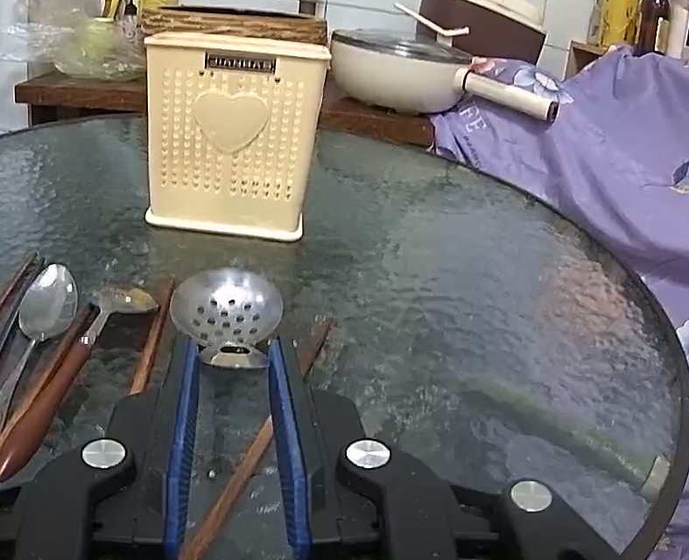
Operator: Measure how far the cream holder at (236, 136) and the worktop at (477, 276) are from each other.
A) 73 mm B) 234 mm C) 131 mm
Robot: B
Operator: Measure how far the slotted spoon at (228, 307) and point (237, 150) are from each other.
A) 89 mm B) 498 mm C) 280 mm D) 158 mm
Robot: D
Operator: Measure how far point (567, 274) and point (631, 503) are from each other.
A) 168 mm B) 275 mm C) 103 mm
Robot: B
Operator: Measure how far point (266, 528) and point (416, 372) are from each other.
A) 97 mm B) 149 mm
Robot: B
